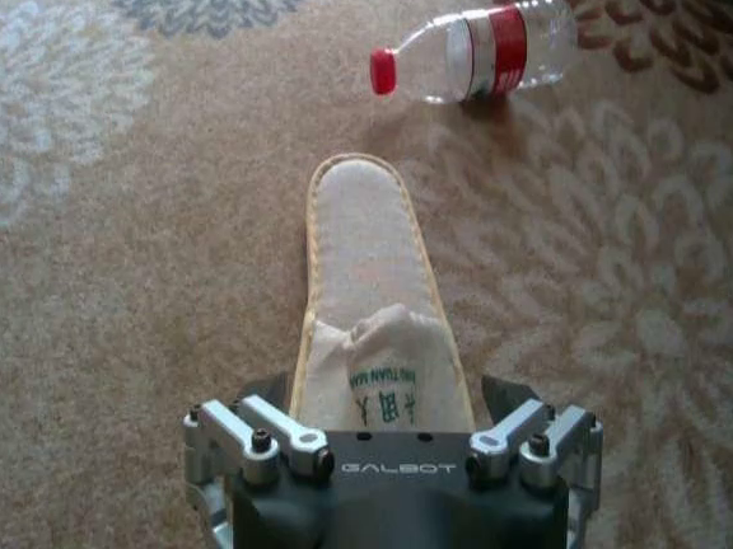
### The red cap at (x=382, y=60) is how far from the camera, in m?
0.38 m, roughly.

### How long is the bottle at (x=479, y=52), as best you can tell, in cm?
That's around 21 cm.

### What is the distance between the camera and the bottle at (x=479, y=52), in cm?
Maybe 38 cm.

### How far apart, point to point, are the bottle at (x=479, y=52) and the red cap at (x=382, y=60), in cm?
My estimate is 9 cm.

